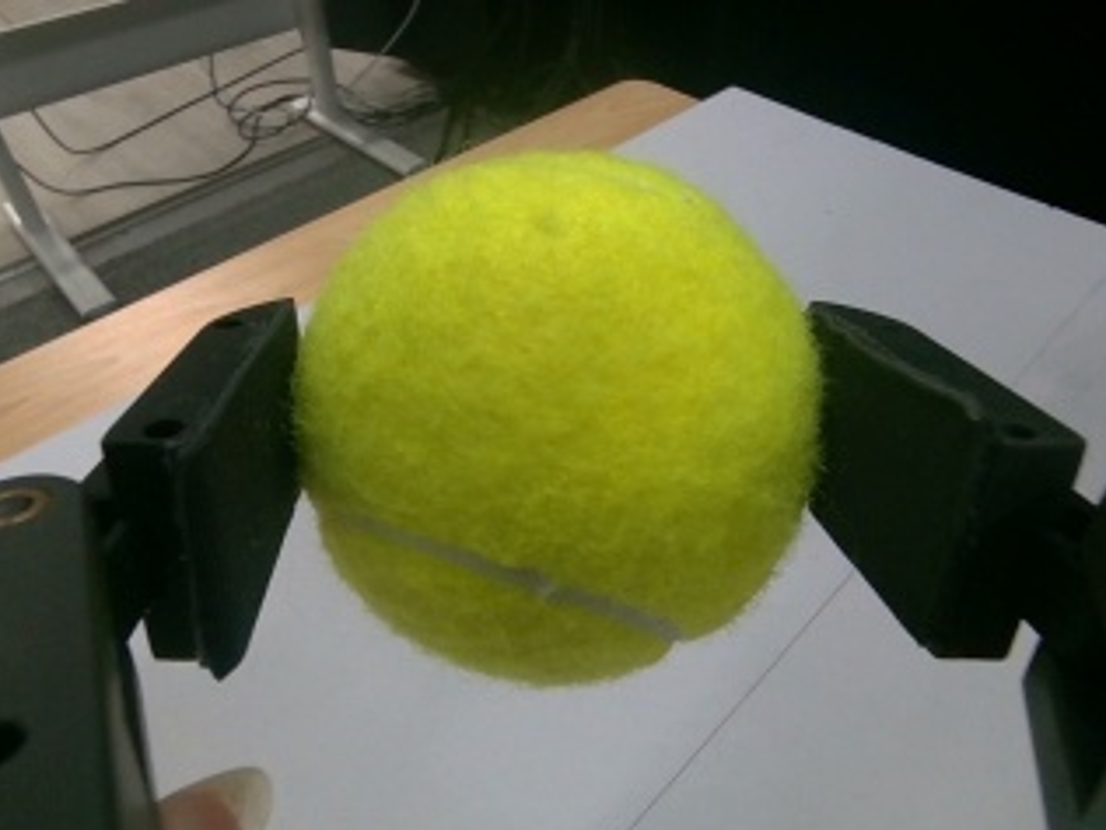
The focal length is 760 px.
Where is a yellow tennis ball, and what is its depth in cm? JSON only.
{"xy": [558, 411], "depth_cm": 8.5}
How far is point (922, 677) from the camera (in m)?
0.276
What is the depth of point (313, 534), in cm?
31.5
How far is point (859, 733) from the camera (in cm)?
26.2
